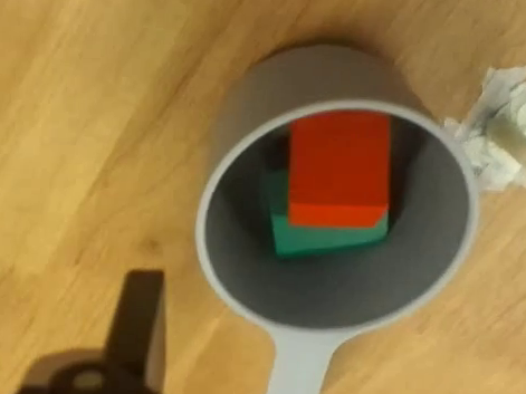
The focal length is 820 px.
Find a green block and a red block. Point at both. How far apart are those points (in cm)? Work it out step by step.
Green block: pixel (297, 243), depth ≈ 28.0 cm
Red block: pixel (337, 137), depth ≈ 24.3 cm
Difference in the image plane ≈ 3.4 cm
Depth difference = 28.0 − 24.3 = 3.7 cm
Straight-line distance = √(difference in the image plane² + depth difference²) = √(3.4² + 3.7²) = 5.0 cm
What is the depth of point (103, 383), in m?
0.114
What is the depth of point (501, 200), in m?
0.317
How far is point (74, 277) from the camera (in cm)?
32.9
